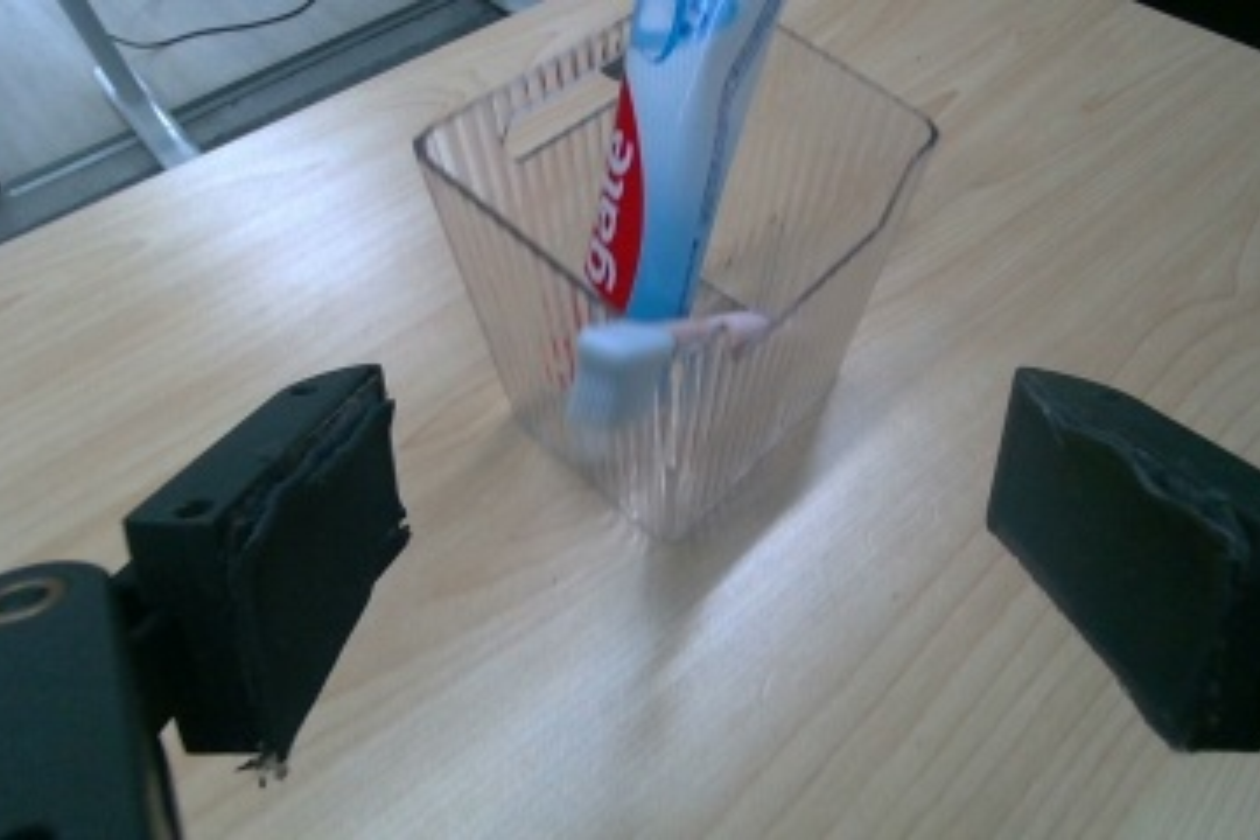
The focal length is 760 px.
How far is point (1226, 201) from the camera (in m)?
0.340
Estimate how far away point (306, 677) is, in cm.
7.9
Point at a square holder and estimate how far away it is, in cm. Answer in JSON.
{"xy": [834, 141], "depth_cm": 22.7}
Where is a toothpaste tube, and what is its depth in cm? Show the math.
Pixel: (694, 50)
Endpoints: (614, 131), (728, 165)
Span in the image = sqrt((728 - 614)^2 + (165 - 131)^2) = 119 px
True span ≈ 3.4 cm
Depth = focal length * true span / span in the image = 760 * 3.4 / 119 = 21.7 cm
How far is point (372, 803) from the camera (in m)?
0.208
